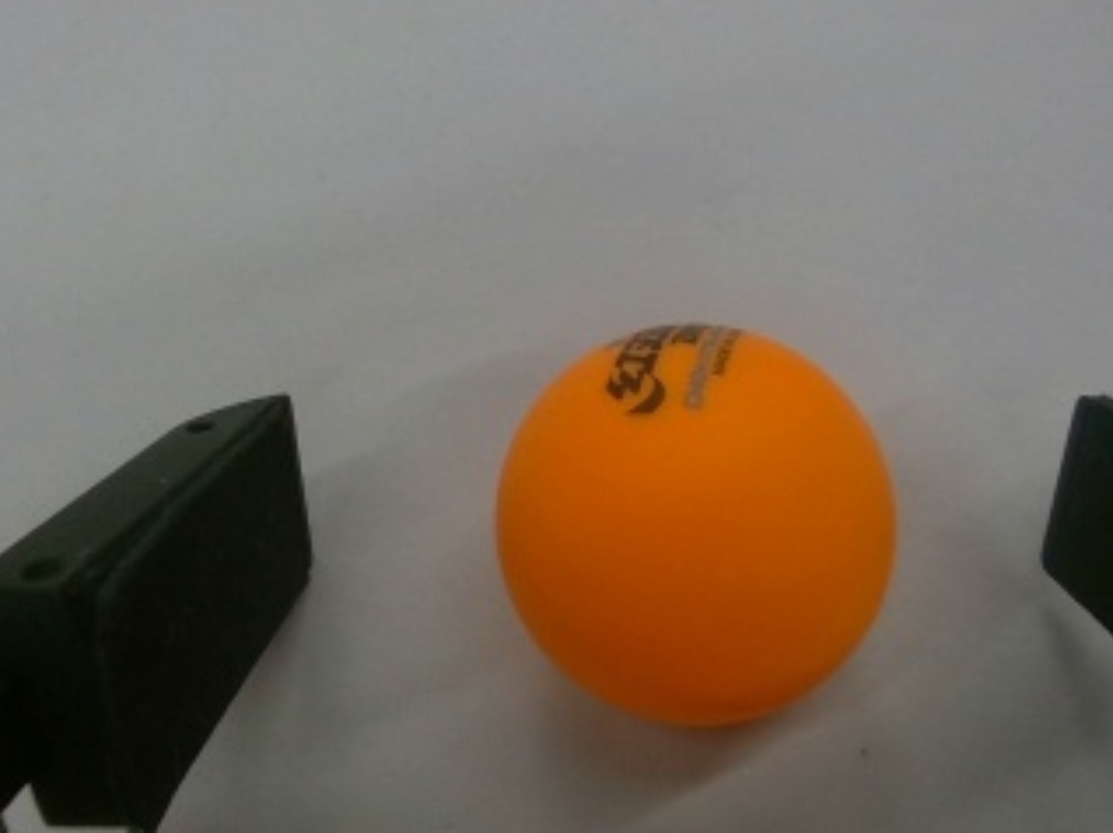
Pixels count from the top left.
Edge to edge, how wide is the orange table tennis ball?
approximately 1.4 inches
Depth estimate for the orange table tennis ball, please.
approximately 2.5 inches
